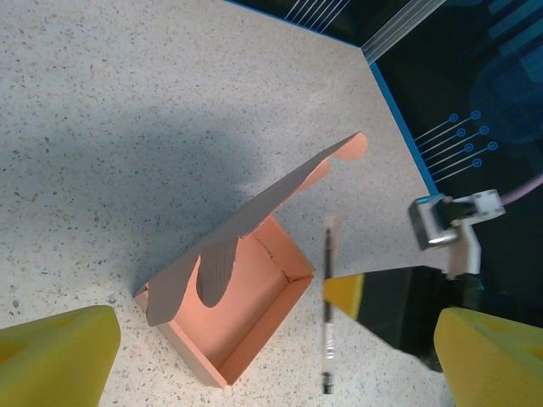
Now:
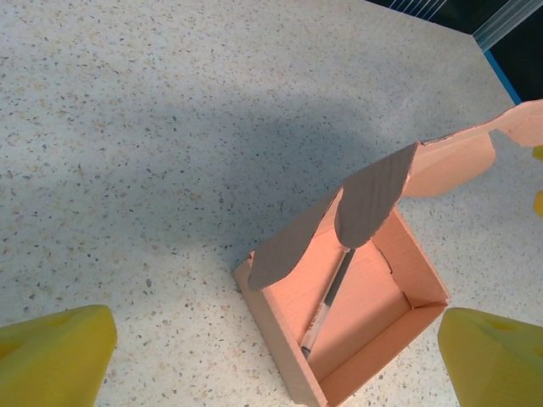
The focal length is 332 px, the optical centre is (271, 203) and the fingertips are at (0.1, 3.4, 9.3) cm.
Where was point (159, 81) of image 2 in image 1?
[30, 100]
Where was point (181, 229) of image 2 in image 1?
[53, 249]
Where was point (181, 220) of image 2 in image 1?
[53, 240]
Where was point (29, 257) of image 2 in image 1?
out of view
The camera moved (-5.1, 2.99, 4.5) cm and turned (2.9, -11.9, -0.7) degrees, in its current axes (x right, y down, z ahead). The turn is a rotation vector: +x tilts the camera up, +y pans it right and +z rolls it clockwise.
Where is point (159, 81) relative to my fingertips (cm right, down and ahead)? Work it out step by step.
Same point in image 1: (30, 100)
Lens distortion: small
With the camera's turn undone = (30, 100) rotated by (-2.9, 11.9, 0.7) degrees = (126, 126)
Disparity in y = 126 - 81 = 45 px
Pixels from centre = 126 - 203 = -77 px
Depth = (focal length * move down - pixels from centre * move ahead) / disparity = (332 * 2.99 - (-77) * 4.5) / 45 = (992.68 - (-346.5)) / 45 = 1339.18 / 45 = 29.8 cm
Right of the camera = (x - centre x) * depth / focal length = (159 - 271) * 29.8 / 332 = -10.1 cm
Down from the camera = (y - centre y) * depth / focal length = (81 - 203) * 29.8 / 332 = -11.0 cm
Offset = (right, down, depth) - fingertips = (-10.1, -11.0, 29.8) - (0.1, 3.4, 9.3) = (-10.2, -14.4, 20.5) cm
If I closed now, would that point be between the fingertips? no
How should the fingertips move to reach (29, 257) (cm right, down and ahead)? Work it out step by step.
Same point in image 1: out of view, so can't triangulate
Estimated depth ≈ 19.7 cm
Right of the camera ≈ -14.6 cm
Down from the camera ≈ 3.3 cm
Offset = (right, down, depth) - fingertips = (-14.6, 3.3, 19.7) - (0.1, 3.4, 9.3) = (-14.7, -0.1, 10.4) cm
If I closed now, would that point be between the fingertips? no
